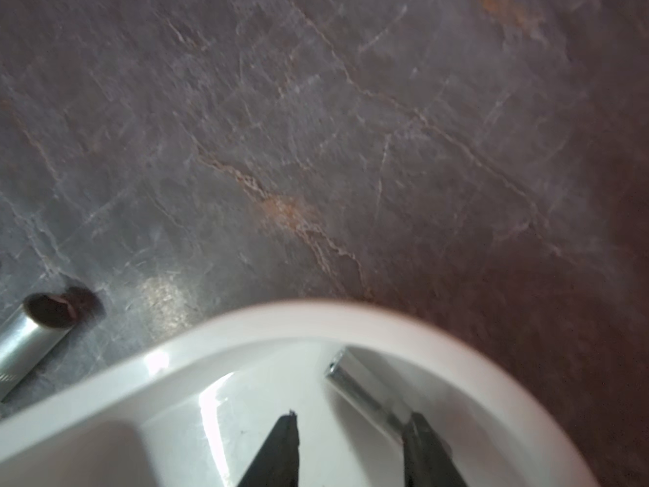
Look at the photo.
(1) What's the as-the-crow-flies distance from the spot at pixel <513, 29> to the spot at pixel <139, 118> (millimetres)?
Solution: 136 mm.
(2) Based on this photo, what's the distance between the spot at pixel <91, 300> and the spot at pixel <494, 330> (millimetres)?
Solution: 147 mm.
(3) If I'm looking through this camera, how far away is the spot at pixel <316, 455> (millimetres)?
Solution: 113 mm.
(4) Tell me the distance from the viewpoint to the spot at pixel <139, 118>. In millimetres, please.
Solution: 127 mm.
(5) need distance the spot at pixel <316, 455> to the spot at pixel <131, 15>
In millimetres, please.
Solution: 163 mm.
